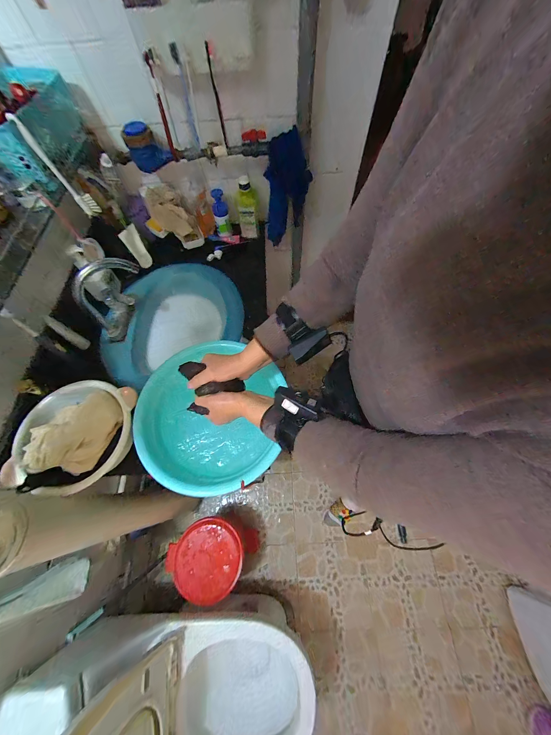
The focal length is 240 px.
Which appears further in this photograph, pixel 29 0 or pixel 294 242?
pixel 294 242

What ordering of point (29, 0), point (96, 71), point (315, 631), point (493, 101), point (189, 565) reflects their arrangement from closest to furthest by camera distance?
1. point (493, 101)
2. point (29, 0)
3. point (96, 71)
4. point (189, 565)
5. point (315, 631)

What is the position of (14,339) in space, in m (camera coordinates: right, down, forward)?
(-0.586, -0.063, 0.554)

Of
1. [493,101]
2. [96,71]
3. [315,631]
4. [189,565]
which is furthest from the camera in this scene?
[315,631]

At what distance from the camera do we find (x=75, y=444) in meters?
0.515

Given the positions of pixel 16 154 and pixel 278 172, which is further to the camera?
pixel 278 172

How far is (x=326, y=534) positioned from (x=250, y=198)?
135.5 centimetres

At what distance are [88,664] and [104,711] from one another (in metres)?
0.128

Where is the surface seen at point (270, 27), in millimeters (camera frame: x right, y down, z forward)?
(-12, -784, 561)

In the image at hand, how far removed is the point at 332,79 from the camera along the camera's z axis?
2.018 feet

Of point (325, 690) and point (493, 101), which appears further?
point (325, 690)

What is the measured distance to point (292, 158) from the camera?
2.425ft

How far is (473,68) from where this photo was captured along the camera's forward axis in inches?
5.96

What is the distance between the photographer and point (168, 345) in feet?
2.627

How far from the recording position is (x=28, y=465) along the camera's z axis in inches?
19.02

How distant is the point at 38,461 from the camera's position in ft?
1.601

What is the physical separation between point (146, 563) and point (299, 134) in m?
1.516

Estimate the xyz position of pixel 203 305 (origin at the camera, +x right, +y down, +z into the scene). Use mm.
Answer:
(-246, -215, 844)

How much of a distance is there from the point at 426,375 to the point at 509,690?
4.808 feet

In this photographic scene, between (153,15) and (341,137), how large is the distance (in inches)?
20.26

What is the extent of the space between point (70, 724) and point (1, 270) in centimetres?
87.2

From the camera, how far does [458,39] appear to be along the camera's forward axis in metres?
0.155

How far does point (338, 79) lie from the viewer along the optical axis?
623 mm
